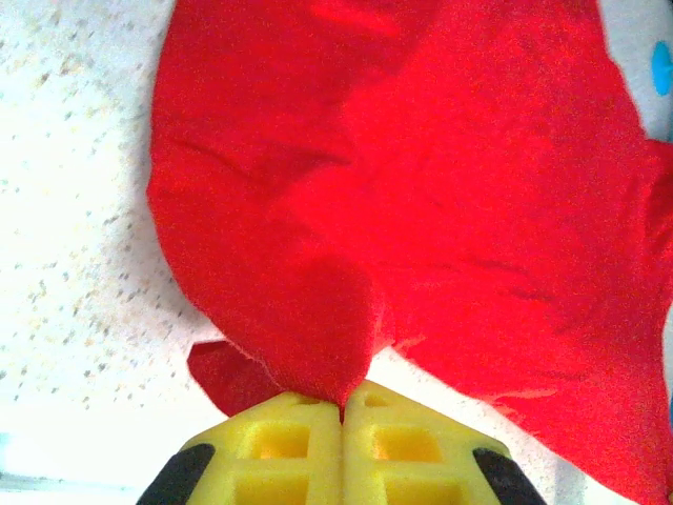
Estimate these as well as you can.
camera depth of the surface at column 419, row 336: 12.0 in.
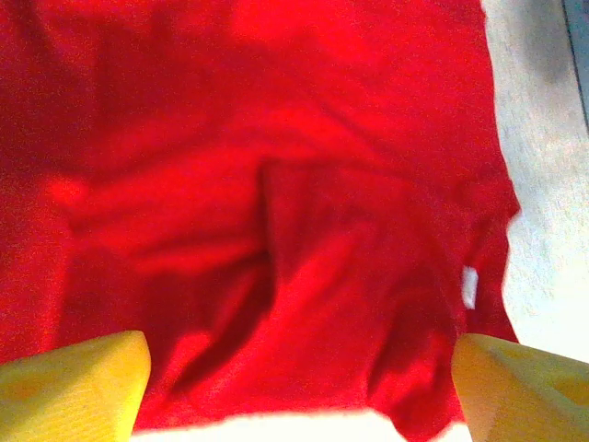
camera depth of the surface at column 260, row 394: 7.3 in.
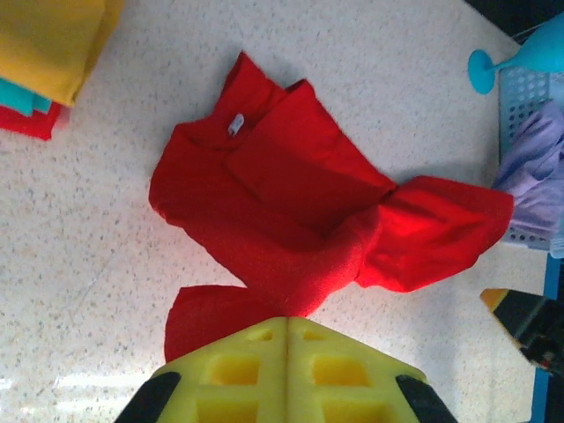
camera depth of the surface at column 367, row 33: 18.0 in.
